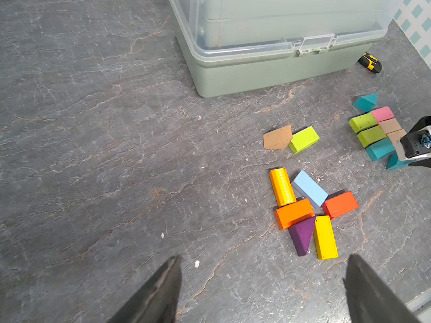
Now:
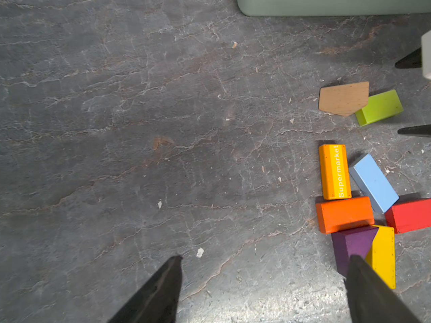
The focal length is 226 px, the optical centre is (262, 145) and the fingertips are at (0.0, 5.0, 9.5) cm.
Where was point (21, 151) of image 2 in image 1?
[55, 219]
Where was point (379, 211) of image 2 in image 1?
[317, 207]
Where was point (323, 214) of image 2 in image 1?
[279, 216]
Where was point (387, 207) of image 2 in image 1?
[321, 202]
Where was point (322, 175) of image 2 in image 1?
[274, 191]
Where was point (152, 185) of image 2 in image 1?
[155, 223]
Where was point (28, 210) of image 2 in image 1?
[65, 260]
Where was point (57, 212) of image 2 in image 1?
[87, 257]
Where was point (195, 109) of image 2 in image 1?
[178, 165]
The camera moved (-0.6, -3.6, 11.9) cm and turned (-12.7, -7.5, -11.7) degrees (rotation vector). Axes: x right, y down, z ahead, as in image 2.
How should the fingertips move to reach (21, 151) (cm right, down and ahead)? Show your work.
Match in image 1: (55, 219)
Lens distortion: small
Corrected for the turn = (55, 219) rotated by (12.7, 7.5, 11.7) degrees = (104, 127)
Parallax in x = 104 − 21 = 83 px
Pixels from centre = 104 − 262 = -158 px
Depth = (focal length × move right − pixels from centre × move ahead) ÷ parallax = (226 × (-0.6) − (-158) × 11.9) ÷ 83 = (-135.6 − (-1880.2)) ÷ 83 = 1744.6 ÷ 83 = 21.0 cm
Right of the camera = (x − centre x) × depth ÷ focal length = (21 − 262) × 21.0 ÷ 226 = -22.4 cm
Down from the camera = (y − centre y) × depth ÷ focal length = (151 − 145) × 21.0 ÷ 226 = 0.6 cm
Offset = (right, down, depth) − fingertips = (-22.4, 0.6, 21.0) − (0.0, 5.0, 9.5) = (-22.4, -4.4, 11.5) cm
Would the fingertips close on that exact spot? no
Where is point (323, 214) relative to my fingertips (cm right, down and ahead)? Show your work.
Match in image 1: (279, 216)
Lens distortion: small
Corrected for the turn = (279, 216) rotated by (12.7, 7.5, 11.7) degrees = (298, 169)
Parallax in y = 169 − 214 = -45 px
Pixels from centre = 169 − 145 = 24 px
Depth = (focal length × move down − pixels from centre × move ahead) ÷ parallax = (226 × (-3.6) − 24 × 11.9) ÷ (-45) = (-813.6 − 285.6) ÷ (-45) = -1099.2 ÷ (-45) = 24.4 cm
Right of the camera ≈ 6.6 cm
Down from the camera ≈ 7.0 cm
Offset = (right, down, depth) − fingertips = (6.6, 7.0, 24.4) − (0.0, 5.0, 9.5) = (6.6, 2.0, 14.9) cm
Would the fingertips close on that exact spot? no
